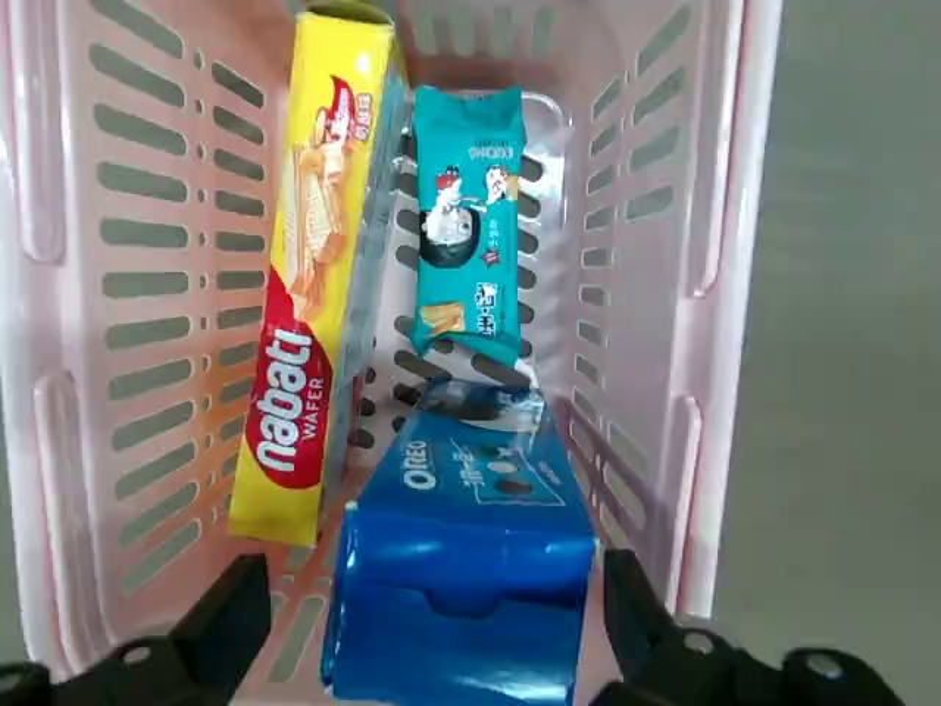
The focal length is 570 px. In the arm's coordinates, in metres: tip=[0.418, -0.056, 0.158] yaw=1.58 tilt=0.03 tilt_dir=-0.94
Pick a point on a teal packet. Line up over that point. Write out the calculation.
Teal packet: pixel (466, 219)
Where the gripper would land: (441, 554)
Offset right in the image ≈ 0.004 m
Offset up in the image ≈ 0.102 m
Image right, in the arm's axes = (cos(yaw), sin(yaw)) = (cos(1.58), sin(1.58)) = (-0.009, 1.000)
Image up, in the arm's axes = (-sin(yaw), cos(yaw)) = (-1.000, -0.009)
Move = offset right · image right + offset up · image up = 0.004 · (-0.009, 1.000) + 0.102 · (-1.000, -0.009) = (-0.102, 0.003) m
New position = tip + move = (0.418, -0.056) + (-0.102, 0.003) = (0.316, -0.053) m
Distance to move = √((-0.102)² + 0.003²) = 0.102 m
Lined up already (within 0.02 m)? 0.102 ≥ 0.02, so no
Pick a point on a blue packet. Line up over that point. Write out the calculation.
Blue packet: pixel (463, 565)
Where the gripper would land: (441, 554)
Offset right in the image ≈ 0.007 m
Offset up in the image ≈ 0.008 m
Image right, in the arm's axes = (cos(yaw), sin(yaw)) = (cos(1.58), sin(1.58)) = (-0.009, 1.000)
Image up, in the arm's axes = (-sin(yaw), cos(yaw)) = (-1.000, -0.009)
Move = offset right · image right + offset up · image up = 0.007 · (-0.009, 1.000) + 0.008 · (-1.000, -0.009) = (-0.008, 0.007) m
New position = tip + move = (0.418, -0.056) + (-0.008, 0.007) = (0.410, -0.049) m
Distance to move = √((-0.008)² + 0.007²) = 0.011 m
Lined up already (within 0.02 m)? 0.011 < 0.02, so yes
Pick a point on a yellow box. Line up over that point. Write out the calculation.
Yellow box: pixel (312, 266)
Where the gripper would land: (441, 554)
Offset right in the image ≈ -0.049 m
Offset up in the image ≈ 0.080 m
Image right, in the arm's axes = (cos(yaw), sin(yaw)) = (cos(1.58), sin(1.58)) = (-0.009, 1.000)
Image up, in the arm's axes = (-sin(yaw), cos(yaw)) = (-1.000, -0.009)
Move = offset right · image right + offset up · image up = -0.049 · (-0.009, 1.000) + 0.080 · (-1.000, -0.009) = (-0.080, -0.050) m
New position = tip + move = (0.418, -0.056) + (-0.080, -0.050) = (0.338, -0.106) m
Distance to move = √((-0.080)² + (-0.050)²) = 0.094 m
Lined up already (within 0.02 m)? 0.094 ≥ 0.02, so no
